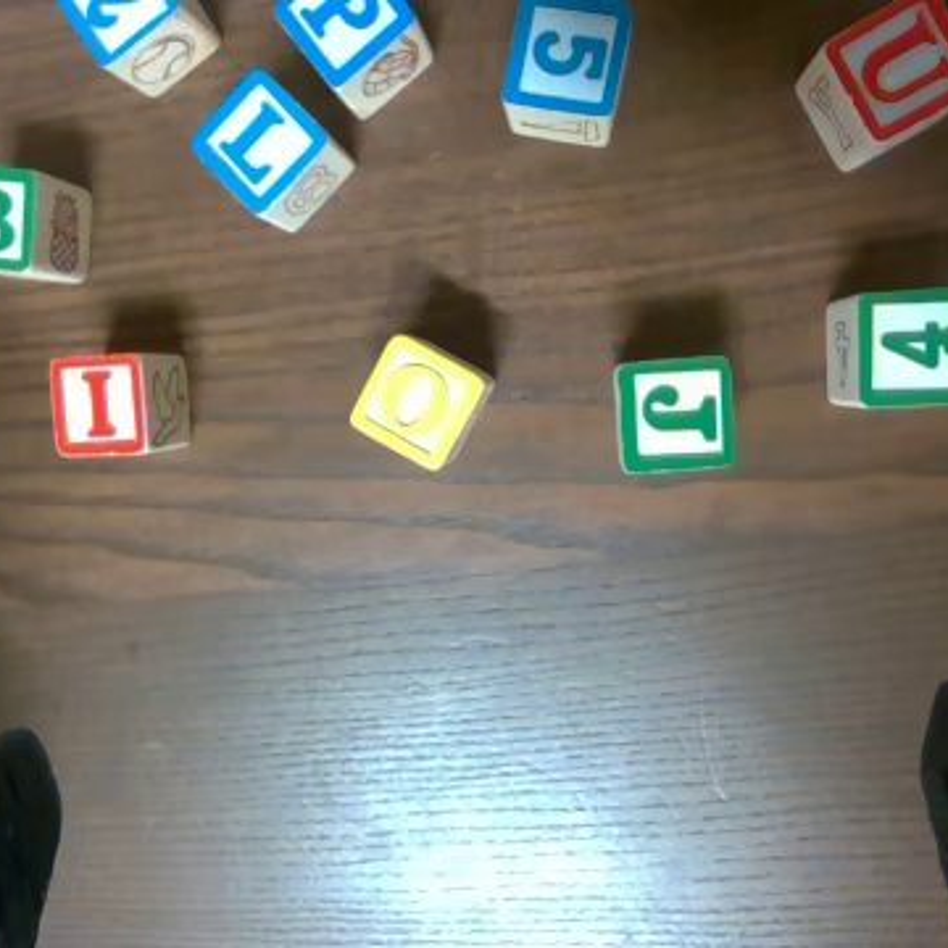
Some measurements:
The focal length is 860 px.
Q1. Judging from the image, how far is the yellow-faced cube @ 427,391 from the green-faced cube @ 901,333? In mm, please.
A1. 126

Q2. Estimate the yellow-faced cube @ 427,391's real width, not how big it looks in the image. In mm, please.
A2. 30

